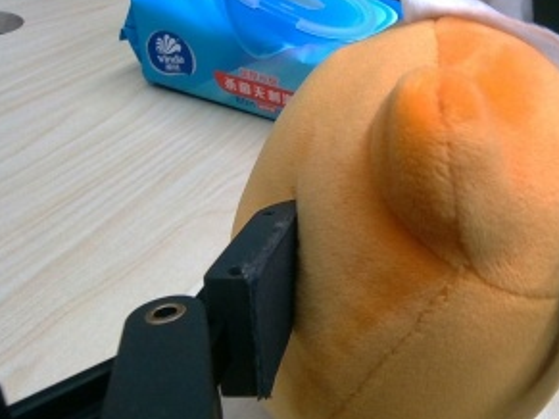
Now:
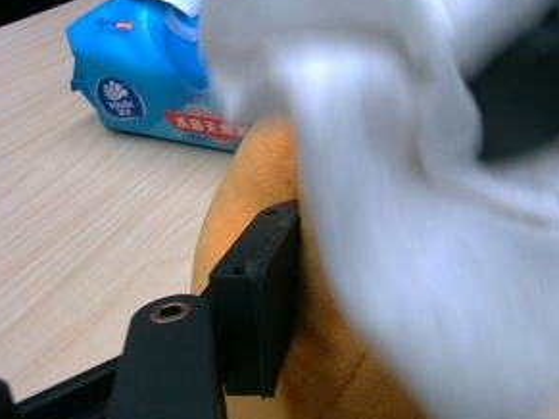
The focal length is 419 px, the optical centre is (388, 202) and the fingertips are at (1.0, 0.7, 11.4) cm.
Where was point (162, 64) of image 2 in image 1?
[222, 25]
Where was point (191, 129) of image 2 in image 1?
[238, 92]
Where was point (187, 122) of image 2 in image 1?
[236, 84]
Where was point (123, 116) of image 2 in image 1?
[170, 71]
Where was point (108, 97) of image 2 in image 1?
[159, 50]
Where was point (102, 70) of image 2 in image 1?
[158, 23]
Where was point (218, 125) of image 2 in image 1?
[266, 91]
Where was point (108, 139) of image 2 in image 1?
[147, 92]
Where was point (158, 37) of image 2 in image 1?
out of view
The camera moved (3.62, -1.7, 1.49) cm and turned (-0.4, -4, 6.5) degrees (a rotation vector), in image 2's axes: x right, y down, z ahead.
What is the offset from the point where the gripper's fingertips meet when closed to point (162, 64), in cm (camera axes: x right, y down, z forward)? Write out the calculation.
Same point in image 1: (222, 25)
Lens distortion: small
Corrected for the turn = (222, 25) rotated by (0.4, 4, -6.5) degrees = (236, 44)
Disparity in x = 236 - 162 = 74 px
Pixels from centre = 236 - 388 = -152 px
Depth = (focal length * move right - pixels from centre * move ahead) / disparity = (419 * 3.62 - (-152) * 1.49) / 74 = (1516.78 - (-226.48)) / 74 = 1743.26 / 74 = 23.6 cm
Right of the camera ~ -12.9 cm
Down from the camera ~ -7.9 cm
Offset = (right, down, depth) - fingertips = (-12.9, -7.9, 23.6) - (1.0, 0.7, 11.4) = (-13.9, -8.6, 12.2) cm
Between the fingers? no
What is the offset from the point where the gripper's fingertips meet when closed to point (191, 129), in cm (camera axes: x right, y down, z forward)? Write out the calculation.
Same point in image 1: (238, 92)
Lens distortion: small
Corrected for the turn = (238, 92) rotated by (0.4, 4, -6.5) degrees = (259, 107)
Disparity in x = 259 - 191 = 68 px
Pixels from centre = 259 - 388 = -129 px
Depth = (focal length * move right - pixels from centre * move ahead) / disparity = (419 * 3.62 - (-129) * 1.49) / 68 = (1516.78 - (-192.21)) / 68 = 1708.99 / 68 = 25.1 cm
Right of the camera = (x - centre x) * depth / focal length = (191 - 388) * 25.1 / 419 = -11.8 cm
Down from the camera = (y - centre y) * depth / focal length = (129 - 202) * 25.1 / 419 = -4.4 cm
Offset = (right, down, depth) - fingertips = (-11.8, -4.4, 25.1) - (1.0, 0.7, 11.4) = (-12.8, -5.1, 13.7) cm
Between the fingers? no
